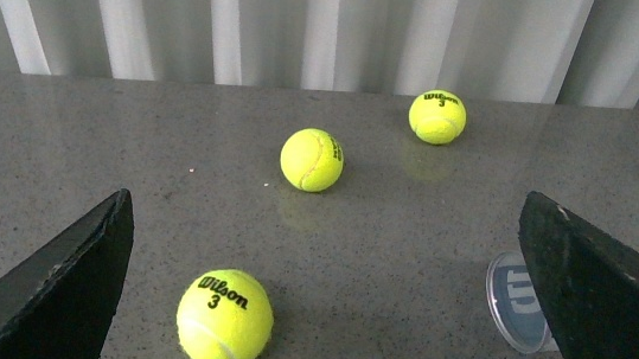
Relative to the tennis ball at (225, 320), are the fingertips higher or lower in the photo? higher
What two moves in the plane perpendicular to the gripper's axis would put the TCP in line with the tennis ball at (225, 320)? 4.4 cm left, 20.9 cm down
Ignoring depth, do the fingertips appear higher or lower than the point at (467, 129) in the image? lower
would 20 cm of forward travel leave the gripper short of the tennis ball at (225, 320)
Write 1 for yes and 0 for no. 0
